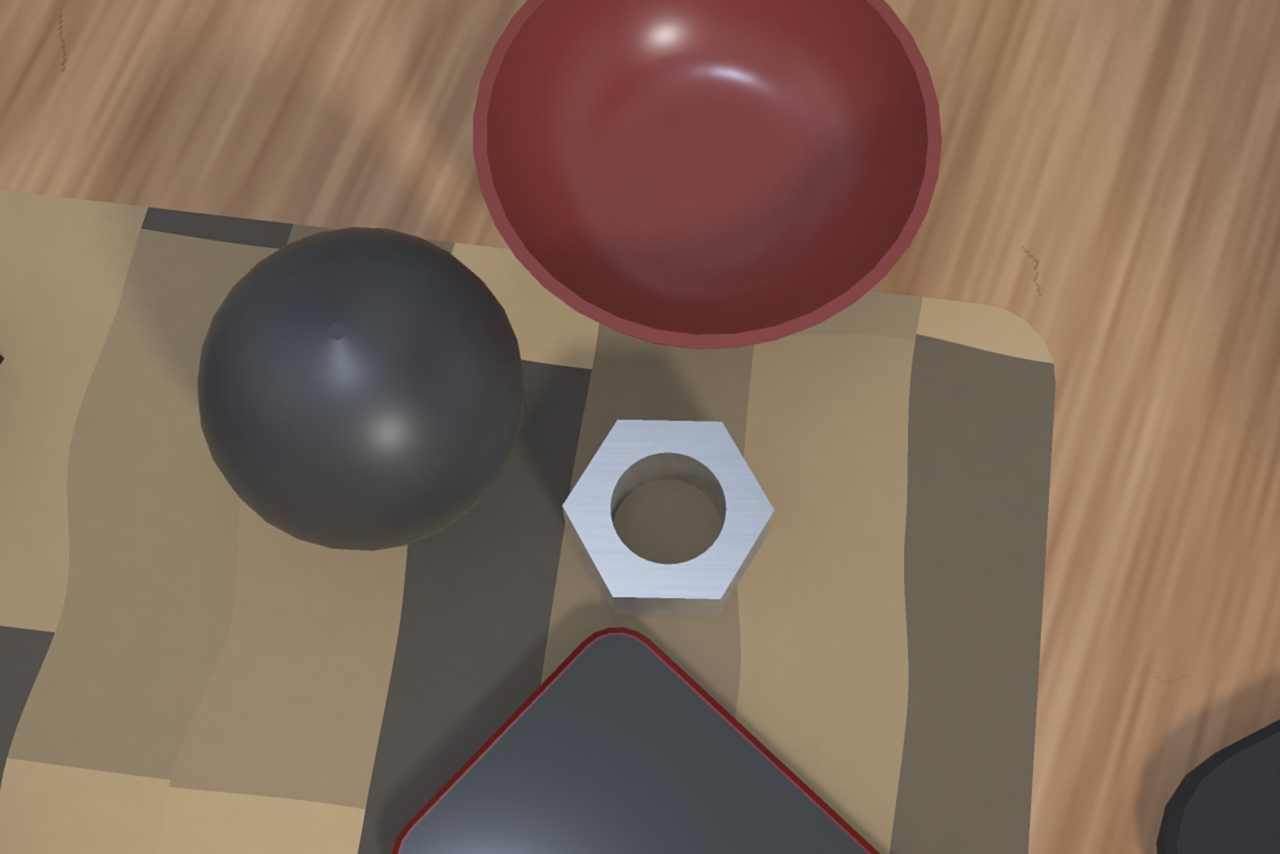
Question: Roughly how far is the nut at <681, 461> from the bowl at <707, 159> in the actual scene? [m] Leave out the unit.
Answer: 0.078

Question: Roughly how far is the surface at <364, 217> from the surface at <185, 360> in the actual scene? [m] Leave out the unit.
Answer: 0.053

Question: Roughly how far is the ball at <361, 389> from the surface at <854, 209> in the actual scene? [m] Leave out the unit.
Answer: 0.131

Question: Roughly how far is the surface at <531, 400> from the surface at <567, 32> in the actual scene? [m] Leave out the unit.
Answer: 0.085

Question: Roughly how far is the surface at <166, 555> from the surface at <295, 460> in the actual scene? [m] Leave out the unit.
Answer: 0.069

